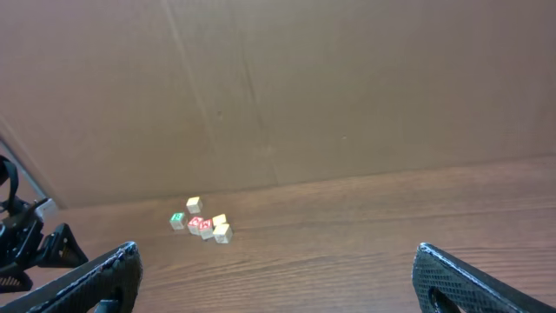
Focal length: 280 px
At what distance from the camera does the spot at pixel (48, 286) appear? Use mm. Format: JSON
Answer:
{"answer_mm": 64}
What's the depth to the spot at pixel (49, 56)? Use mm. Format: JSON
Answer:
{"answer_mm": 699}
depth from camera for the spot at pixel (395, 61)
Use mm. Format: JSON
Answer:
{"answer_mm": 585}
